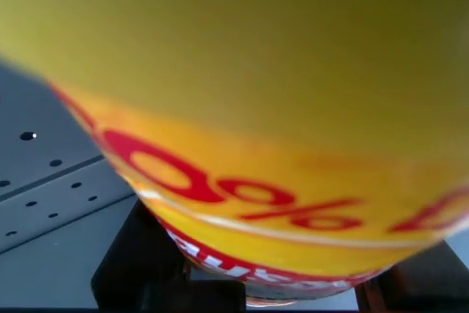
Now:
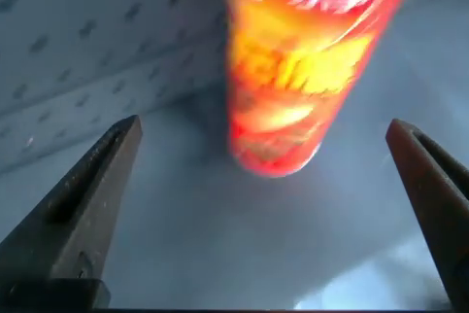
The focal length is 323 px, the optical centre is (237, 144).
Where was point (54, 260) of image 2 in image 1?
on the gripper
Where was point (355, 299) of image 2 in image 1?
out of view
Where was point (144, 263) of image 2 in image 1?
out of view
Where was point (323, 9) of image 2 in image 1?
moved
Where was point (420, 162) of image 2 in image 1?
on the gripper
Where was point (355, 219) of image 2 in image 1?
out of view
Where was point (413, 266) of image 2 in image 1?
out of view
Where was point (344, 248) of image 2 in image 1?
out of view
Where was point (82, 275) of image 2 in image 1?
on the gripper
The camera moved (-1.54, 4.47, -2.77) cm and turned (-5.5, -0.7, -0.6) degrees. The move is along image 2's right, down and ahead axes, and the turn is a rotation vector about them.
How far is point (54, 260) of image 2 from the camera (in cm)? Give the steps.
Same point in image 1: it moves with the camera, so can't triangulate
Depth ~ 6.8 cm
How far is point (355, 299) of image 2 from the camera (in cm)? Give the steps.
Same point in image 1: out of view, so can't triangulate
Depth ~ 18.4 cm
